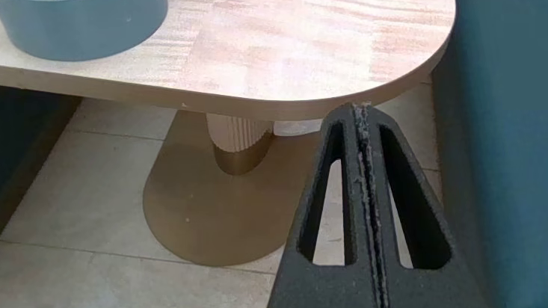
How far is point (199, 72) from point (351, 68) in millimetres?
103

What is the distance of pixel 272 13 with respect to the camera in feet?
1.207

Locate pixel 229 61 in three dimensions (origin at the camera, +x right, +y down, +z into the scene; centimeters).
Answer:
(-3.1, -6.4, 33.6)

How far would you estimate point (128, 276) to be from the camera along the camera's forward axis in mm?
974

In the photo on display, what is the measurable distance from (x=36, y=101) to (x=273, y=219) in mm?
572

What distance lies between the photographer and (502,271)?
1.895ft

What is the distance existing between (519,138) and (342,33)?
46.4 centimetres

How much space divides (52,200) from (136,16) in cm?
87.3

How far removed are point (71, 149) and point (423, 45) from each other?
104.7 cm

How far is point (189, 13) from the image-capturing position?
377 mm

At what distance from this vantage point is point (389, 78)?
307mm

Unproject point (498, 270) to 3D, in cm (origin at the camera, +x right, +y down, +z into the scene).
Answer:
(28.3, 14.8, 58.3)

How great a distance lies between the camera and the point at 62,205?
3.566 feet

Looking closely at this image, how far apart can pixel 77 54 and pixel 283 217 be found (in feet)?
2.453

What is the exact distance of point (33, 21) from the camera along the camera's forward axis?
1.045 ft

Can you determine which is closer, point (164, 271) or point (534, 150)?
point (534, 150)

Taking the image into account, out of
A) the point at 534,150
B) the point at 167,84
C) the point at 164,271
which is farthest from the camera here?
the point at 164,271

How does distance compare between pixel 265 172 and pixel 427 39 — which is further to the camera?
pixel 265 172

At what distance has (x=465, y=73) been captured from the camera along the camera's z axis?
815mm

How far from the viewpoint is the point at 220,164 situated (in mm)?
1110

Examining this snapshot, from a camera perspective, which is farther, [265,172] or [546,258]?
[265,172]

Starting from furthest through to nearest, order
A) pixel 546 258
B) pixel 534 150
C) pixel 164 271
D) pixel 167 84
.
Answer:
pixel 164 271, pixel 534 150, pixel 546 258, pixel 167 84

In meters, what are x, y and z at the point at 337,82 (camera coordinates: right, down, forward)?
(0.042, -0.047, 0.309)
